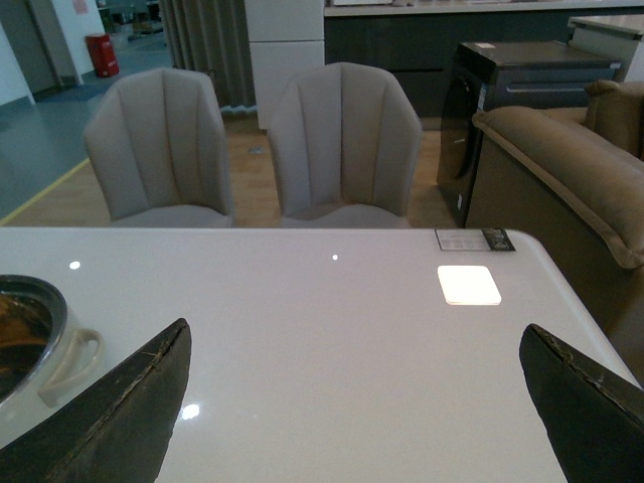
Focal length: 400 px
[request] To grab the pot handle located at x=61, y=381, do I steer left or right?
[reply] left
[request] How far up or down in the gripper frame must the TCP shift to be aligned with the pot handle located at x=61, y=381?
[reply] 8.3 inches down
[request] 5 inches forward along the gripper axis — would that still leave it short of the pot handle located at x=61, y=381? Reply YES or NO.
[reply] YES
